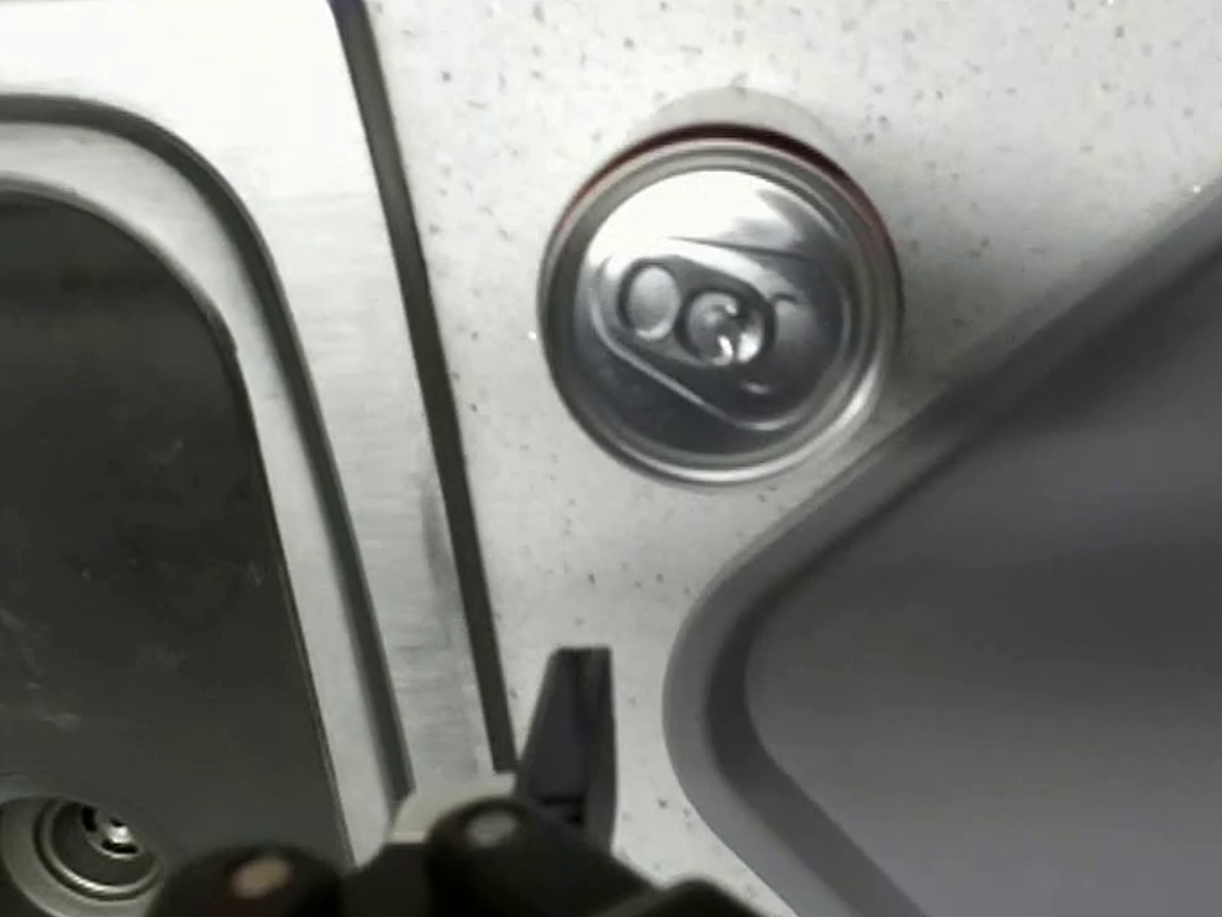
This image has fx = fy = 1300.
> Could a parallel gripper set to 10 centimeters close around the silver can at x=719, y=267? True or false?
true
